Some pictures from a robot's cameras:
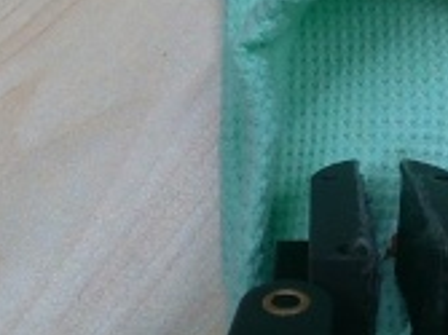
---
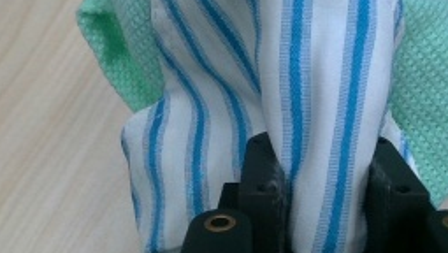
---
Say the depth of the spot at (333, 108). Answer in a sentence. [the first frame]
Its depth is about 10.5cm.
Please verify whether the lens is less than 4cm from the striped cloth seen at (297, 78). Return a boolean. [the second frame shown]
False
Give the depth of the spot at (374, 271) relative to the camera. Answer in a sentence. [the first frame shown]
That's 7.4cm.
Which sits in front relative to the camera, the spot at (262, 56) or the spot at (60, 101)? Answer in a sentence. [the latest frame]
The spot at (262, 56) is nearer the lens.
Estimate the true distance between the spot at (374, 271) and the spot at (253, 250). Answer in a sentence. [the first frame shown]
The distance is about 2.9cm.
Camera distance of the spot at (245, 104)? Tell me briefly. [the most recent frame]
Approximately 10.9cm.
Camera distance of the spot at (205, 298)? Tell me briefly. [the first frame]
Maybe 11.5cm.
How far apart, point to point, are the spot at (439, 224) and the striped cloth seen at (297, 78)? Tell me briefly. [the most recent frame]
Approximately 4.2cm.
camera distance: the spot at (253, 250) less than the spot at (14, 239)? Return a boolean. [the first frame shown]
True
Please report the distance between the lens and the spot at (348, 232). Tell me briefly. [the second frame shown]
Roughly 8.4cm.
